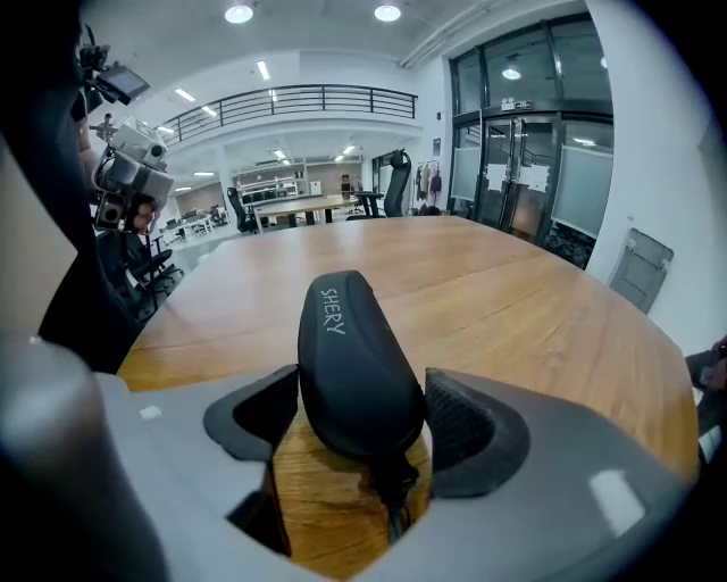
[request] How far back from the lens is the case @ (347,352)? In m, please.
[reply] 0.10 metres
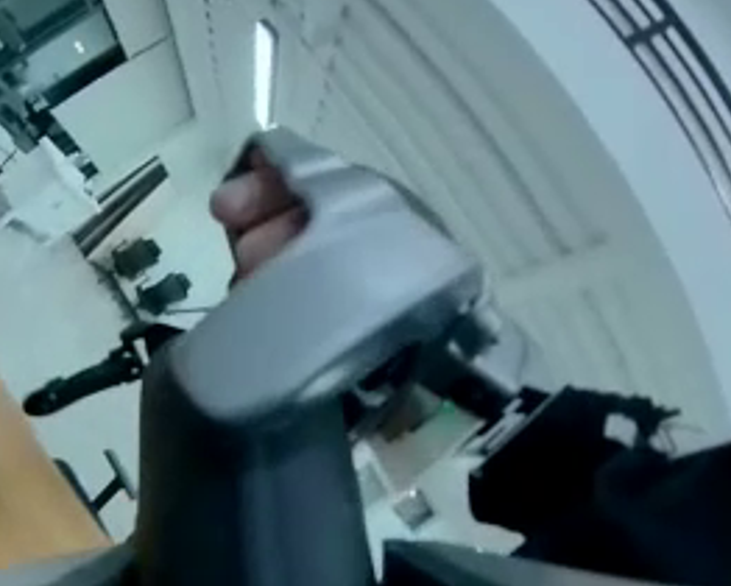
[request] How far back from the lens is the case @ (277,553)? In m, please.
[reply] 0.08 metres
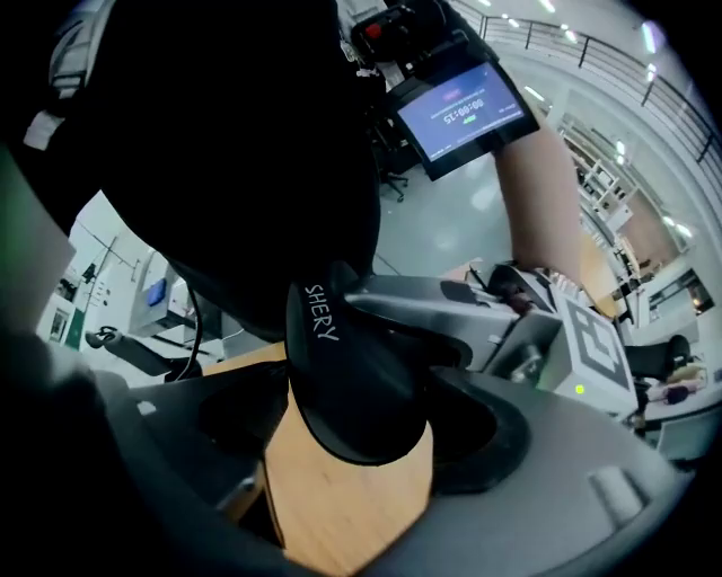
[request] How far back from the lens is the case @ (350,388)? In m, please.
[reply] 0.09 metres
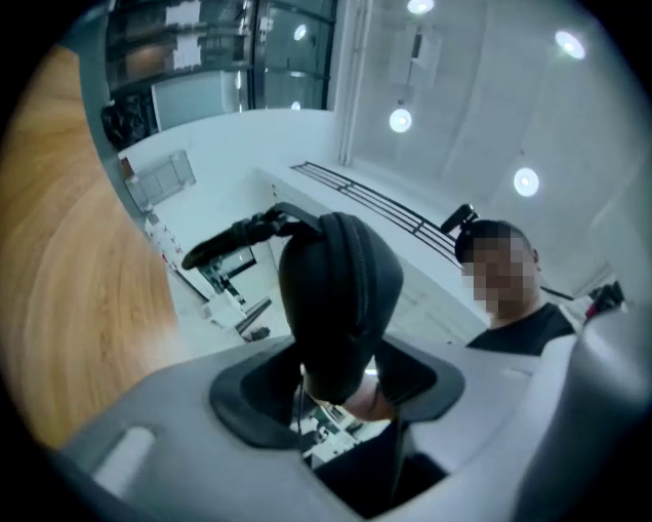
[request] How far back from the lens is the point at (259,147)? In m, please.
[reply] 2.40 metres
